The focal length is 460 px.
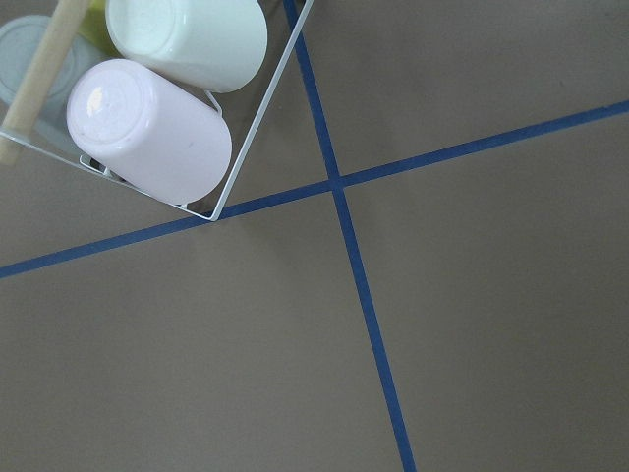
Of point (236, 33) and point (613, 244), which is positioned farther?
point (613, 244)

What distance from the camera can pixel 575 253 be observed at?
37.4 centimetres

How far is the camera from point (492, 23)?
0.392m

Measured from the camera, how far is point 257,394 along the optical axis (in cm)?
38.9

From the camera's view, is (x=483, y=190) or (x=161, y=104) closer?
(x=161, y=104)

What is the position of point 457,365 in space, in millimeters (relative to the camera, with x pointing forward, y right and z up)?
(377, 117, -104)

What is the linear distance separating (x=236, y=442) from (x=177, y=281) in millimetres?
147

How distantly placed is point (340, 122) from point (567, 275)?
22.8cm

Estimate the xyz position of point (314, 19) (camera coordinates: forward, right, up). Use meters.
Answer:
(0.406, -0.001, 0.195)

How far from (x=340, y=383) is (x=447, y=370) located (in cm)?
8.9

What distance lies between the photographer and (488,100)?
0.388m

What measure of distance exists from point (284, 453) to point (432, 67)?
1.156 feet

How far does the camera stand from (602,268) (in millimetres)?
372

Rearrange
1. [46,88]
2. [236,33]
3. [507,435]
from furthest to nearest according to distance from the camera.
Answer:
[507,435], [236,33], [46,88]

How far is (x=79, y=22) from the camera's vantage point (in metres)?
0.248

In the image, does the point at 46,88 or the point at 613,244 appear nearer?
the point at 46,88

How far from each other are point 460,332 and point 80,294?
33.3 centimetres

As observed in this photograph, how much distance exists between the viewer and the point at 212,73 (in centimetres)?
29.3

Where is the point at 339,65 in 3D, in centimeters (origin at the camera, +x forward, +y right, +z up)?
(40.1, 2.2, 15.2)

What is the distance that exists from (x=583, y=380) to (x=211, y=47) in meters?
0.372

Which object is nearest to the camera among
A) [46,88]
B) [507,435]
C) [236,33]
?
[46,88]

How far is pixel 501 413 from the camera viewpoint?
0.372m

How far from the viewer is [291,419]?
0.385m
